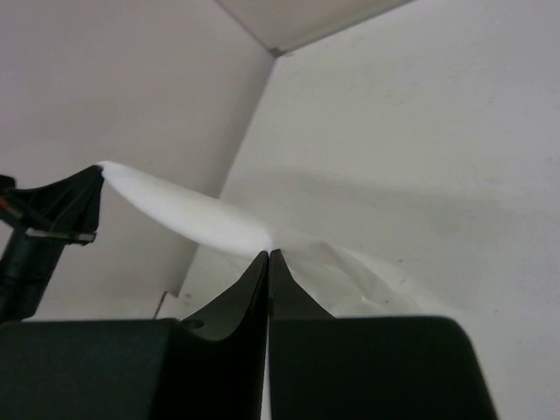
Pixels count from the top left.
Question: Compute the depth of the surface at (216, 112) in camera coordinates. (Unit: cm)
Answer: It's roughly 91.5 centimeters from the lens.

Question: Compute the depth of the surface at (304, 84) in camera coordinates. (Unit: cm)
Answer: It's roughly 77.9 centimeters from the lens.

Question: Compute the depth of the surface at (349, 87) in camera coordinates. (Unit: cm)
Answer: It's roughly 66.2 centimeters from the lens.

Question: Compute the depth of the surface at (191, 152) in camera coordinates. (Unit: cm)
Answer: It's roughly 87.8 centimeters from the lens.

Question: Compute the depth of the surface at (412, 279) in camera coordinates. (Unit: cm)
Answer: It's roughly 42.8 centimeters from the lens.

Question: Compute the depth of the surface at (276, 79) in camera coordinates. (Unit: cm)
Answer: It's roughly 88.8 centimeters from the lens.

